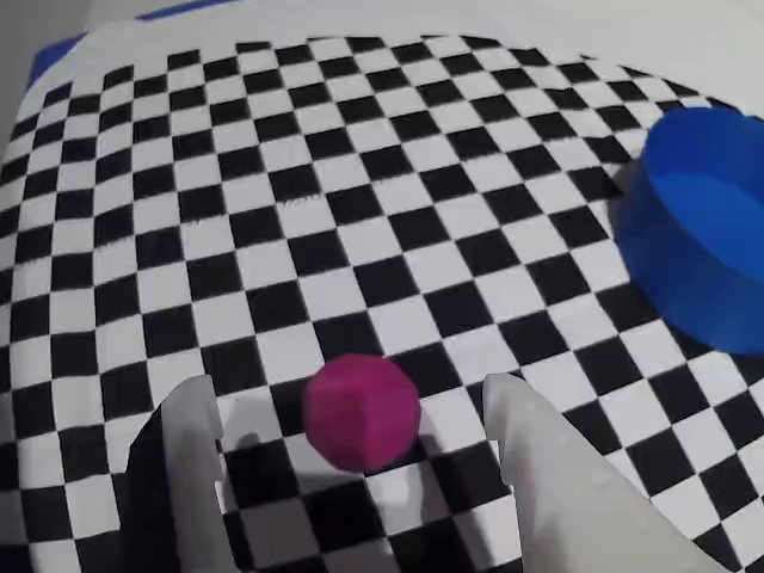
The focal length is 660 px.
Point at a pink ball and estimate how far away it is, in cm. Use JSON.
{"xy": [361, 412], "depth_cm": 17.5}
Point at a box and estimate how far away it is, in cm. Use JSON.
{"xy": [704, 256], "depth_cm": 20.0}
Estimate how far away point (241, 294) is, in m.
0.230
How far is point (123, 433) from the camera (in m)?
0.190
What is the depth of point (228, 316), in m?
0.224
